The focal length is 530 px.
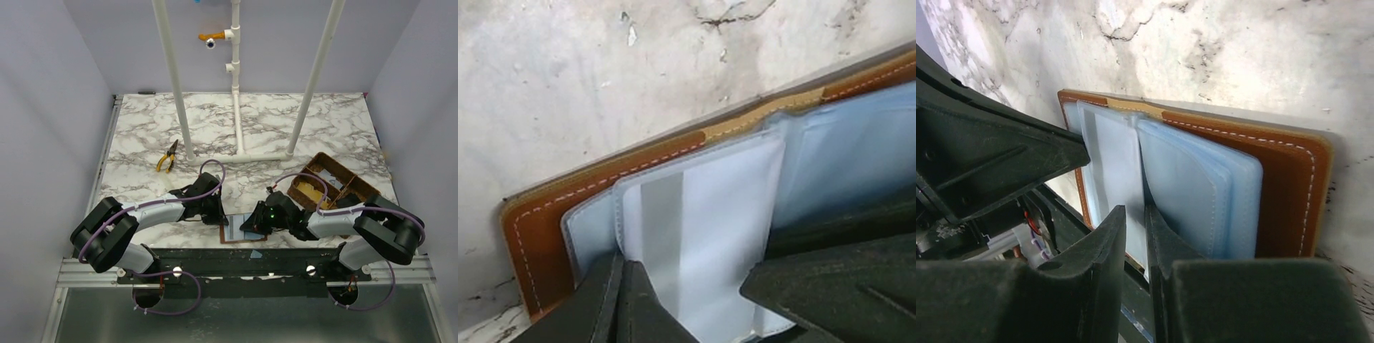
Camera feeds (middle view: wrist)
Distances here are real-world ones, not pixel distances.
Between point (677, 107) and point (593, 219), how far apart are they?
3.6 centimetres

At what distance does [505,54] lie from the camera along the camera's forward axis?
0.10m

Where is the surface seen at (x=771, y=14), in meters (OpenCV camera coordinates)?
(0.022, -0.041, 0.142)

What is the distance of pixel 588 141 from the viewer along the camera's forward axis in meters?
0.12

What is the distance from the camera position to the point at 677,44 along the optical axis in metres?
0.13

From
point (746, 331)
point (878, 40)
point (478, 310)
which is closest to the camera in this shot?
point (478, 310)

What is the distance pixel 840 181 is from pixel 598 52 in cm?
10.2

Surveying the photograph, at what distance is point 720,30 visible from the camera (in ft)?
0.44

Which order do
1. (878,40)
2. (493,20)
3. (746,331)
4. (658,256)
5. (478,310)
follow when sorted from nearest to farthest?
(493,20) < (478,310) < (658,256) < (878,40) < (746,331)

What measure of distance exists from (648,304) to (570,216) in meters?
0.04

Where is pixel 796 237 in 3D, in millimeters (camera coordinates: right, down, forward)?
(37, 22, 179)

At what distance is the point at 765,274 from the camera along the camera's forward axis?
168 mm

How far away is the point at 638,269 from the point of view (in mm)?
130

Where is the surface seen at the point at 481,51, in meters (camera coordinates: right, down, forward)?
(-0.039, -0.023, 0.099)

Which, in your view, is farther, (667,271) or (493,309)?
(667,271)

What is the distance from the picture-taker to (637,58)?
12.2cm

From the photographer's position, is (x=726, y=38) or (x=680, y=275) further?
(x=680, y=275)

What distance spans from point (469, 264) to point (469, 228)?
1.1cm

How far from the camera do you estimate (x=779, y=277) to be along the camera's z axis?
0.546 ft

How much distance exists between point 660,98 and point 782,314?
0.09 m

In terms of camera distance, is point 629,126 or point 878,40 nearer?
point 629,126

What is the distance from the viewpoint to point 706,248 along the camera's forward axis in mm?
162
